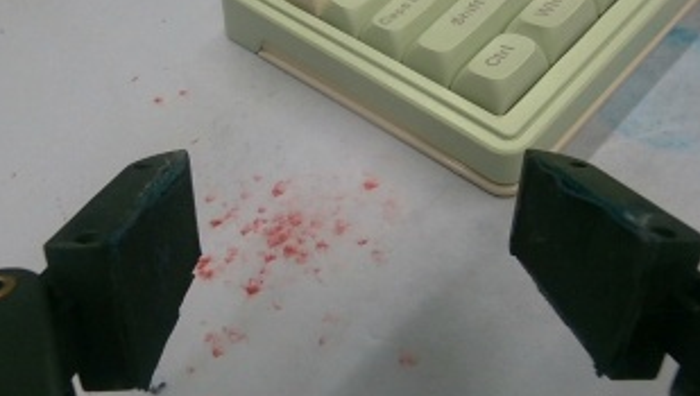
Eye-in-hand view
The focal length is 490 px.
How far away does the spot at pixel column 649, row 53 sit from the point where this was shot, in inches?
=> around 6 in
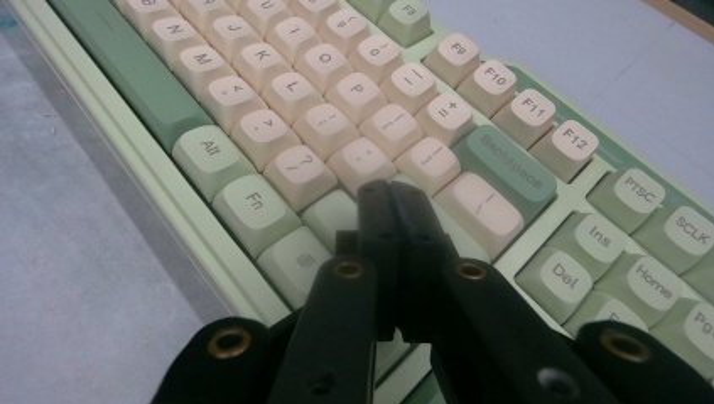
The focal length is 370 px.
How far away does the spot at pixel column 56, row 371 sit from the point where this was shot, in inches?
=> around 4 in
